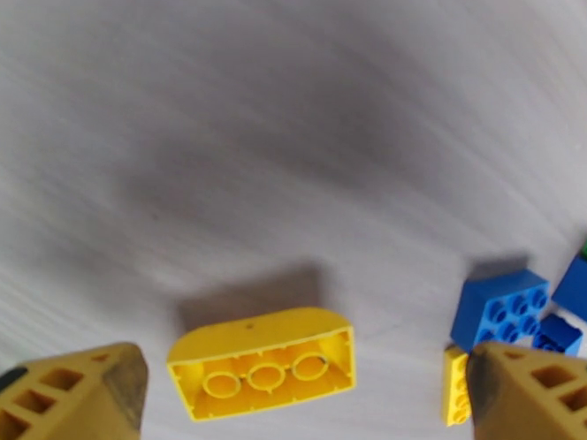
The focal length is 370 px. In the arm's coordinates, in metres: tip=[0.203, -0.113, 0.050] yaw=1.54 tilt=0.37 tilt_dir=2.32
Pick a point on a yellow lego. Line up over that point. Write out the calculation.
Yellow lego: at (278, 360)
Where the gripper would land: (272, 296)
Offset right in the picture ~ -0.003 m
Offset up in the picture ~ -0.015 m
Picture right, in the arm's axes = (cos(yaw), sin(yaw)) = (cos(1.54), sin(1.54)) = (0.031, 1.000)
Picture up, in the arm's axes = (-sin(yaw), cos(yaw)) = (-1.000, 0.031)
Move = offset right * picture right + offset up * picture up = -0.003 * (0.031, 1.000) + (-0.015) * (-1.000, 0.031) = (0.015, -0.003) m
Target = tip + move = (0.203, -0.113) + (0.015, -0.003) = (0.218, -0.116) m
Length of the move = sqrt(0.015**2 + (-0.003)**2) = 0.015 m
Lined up before moving (within 0.02 m)? 0.015 < 0.02, so yes
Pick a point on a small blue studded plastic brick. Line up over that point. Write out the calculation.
Small blue studded plastic brick: at (499, 307)
Where the gripper would land: (272, 296)
Offset right in the picture ~ 0.095 m
Offset up in the picture ~ -0.013 m
Picture right, in the arm's axes = (cos(yaw), sin(yaw)) = (cos(1.54), sin(1.54)) = (0.031, 1.000)
Picture up, in the arm's axes = (-sin(yaw), cos(yaw)) = (-1.000, 0.031)
Move = offset right * picture right + offset up * picture up = 0.095 * (0.031, 1.000) + (-0.013) * (-1.000, 0.031) = (0.016, 0.095) m
Target = tip + move = (0.203, -0.113) + (0.016, 0.095) = (0.219, -0.018) m
Length of the move = sqrt(0.016**2 + 0.095**2) = 0.096 m
Lined up before moving (within 0.02 m)? 0.096 >= 0.02, so no
